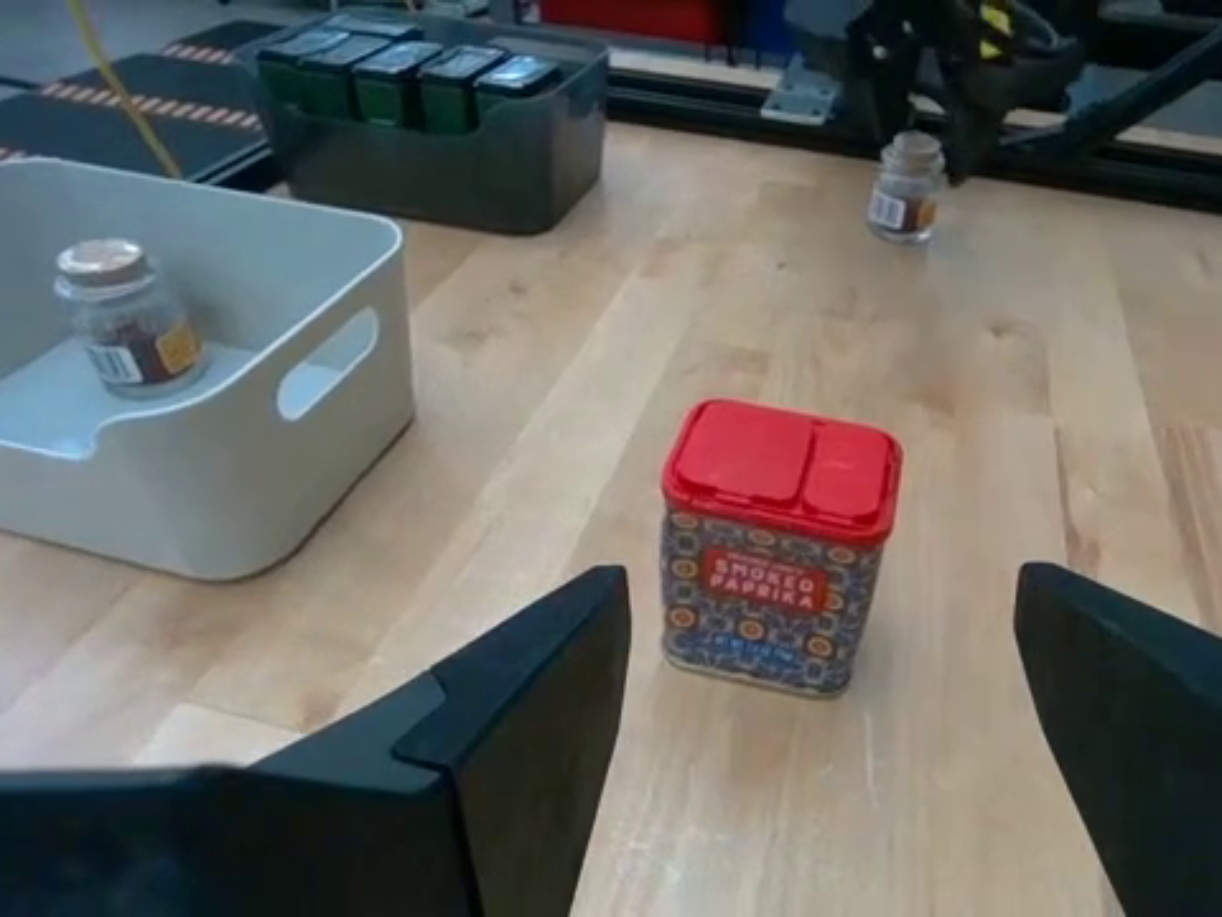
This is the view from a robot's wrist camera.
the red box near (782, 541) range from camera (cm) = 22.8
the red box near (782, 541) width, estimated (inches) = 2.4
